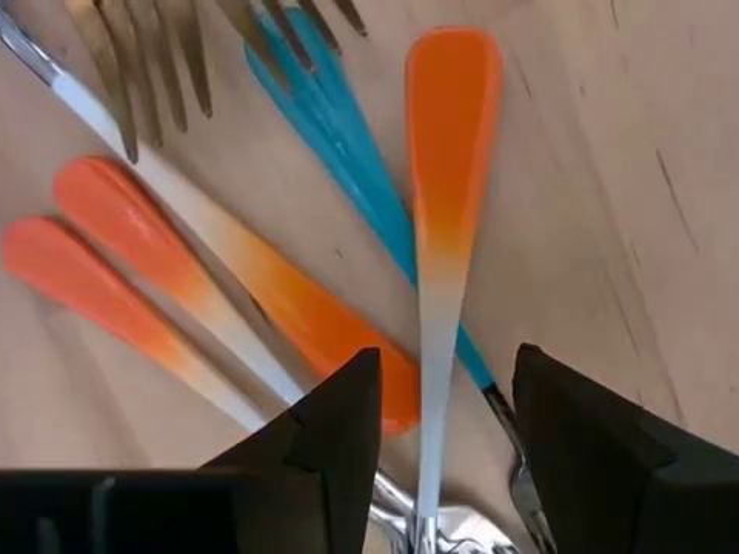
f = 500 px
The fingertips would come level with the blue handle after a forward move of 2 centimetres.
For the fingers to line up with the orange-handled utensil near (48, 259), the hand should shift 10 centimetres to the left.
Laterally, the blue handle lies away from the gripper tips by 3 centimetres to the left.
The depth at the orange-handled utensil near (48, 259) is 12 centimetres.
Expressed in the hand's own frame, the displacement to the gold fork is 7 centimetres to the left, 7 centimetres up and 3 centimetres forward.
